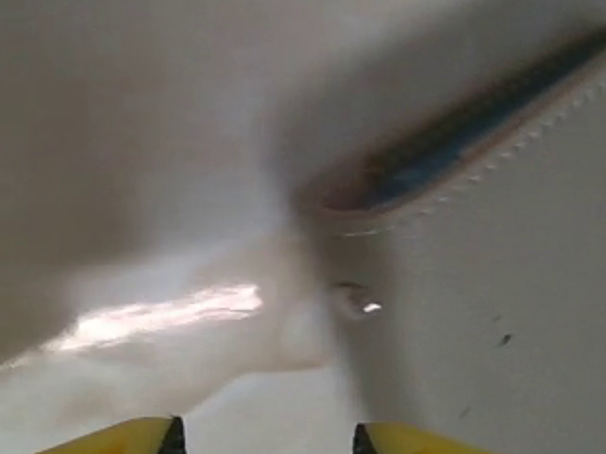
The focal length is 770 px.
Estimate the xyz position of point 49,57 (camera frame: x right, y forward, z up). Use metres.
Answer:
(-0.030, 0.089, 0.020)

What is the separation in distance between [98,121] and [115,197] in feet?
0.036

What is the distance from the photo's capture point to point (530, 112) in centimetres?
11.9

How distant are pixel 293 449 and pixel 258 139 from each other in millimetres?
59

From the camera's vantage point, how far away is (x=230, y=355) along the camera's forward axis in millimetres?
123

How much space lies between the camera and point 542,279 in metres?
0.129

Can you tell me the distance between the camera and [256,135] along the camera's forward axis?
0.110m

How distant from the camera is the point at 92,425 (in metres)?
0.113

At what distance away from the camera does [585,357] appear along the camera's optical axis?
14.6cm

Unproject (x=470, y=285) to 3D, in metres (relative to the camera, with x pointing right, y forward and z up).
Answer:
(0.025, 0.119, -0.009)

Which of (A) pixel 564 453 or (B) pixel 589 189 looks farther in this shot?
(A) pixel 564 453

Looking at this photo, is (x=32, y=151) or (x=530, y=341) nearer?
(x=32, y=151)

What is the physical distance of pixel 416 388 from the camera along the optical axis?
4.79 inches

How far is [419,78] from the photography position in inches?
4.85

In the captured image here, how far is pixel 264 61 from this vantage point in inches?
4.18

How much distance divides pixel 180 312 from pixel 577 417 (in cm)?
8.4

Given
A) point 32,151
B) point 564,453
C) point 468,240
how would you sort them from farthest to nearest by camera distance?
point 564,453 > point 468,240 > point 32,151

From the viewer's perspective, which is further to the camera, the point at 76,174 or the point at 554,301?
the point at 554,301

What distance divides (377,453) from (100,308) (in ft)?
0.147

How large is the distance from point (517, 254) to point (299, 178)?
0.121 ft

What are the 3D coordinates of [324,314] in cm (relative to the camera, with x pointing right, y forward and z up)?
(0.3, 13.1, -1.5)

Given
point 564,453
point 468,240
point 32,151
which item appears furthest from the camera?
point 564,453

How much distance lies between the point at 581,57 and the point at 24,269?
0.347ft
